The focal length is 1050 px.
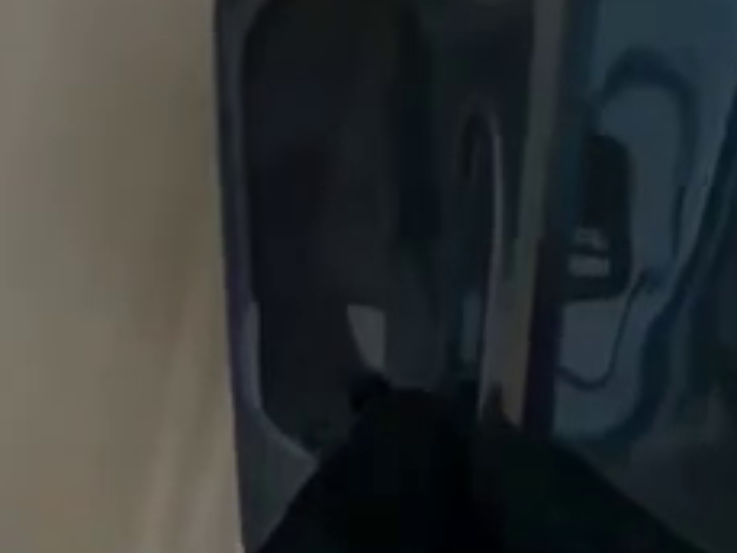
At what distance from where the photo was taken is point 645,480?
0.810 ft

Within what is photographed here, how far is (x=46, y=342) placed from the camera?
253 millimetres

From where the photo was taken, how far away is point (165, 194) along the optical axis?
9.92 inches

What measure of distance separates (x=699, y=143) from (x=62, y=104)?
0.149m

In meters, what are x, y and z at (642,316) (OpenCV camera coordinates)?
(0.064, 0.009, 0.246)

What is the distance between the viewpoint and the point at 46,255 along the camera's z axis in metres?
0.250

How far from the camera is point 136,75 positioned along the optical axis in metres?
0.246

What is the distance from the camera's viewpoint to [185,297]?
0.843 ft

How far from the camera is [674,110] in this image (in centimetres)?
24.1

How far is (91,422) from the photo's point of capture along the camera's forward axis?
259 mm

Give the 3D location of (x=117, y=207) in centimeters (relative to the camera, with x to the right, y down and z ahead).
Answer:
(-6.0, -1.7, 25.0)

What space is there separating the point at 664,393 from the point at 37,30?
170 millimetres

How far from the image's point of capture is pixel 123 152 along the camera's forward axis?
0.248m

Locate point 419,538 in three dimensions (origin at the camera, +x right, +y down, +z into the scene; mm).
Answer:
(4, 18, 72)
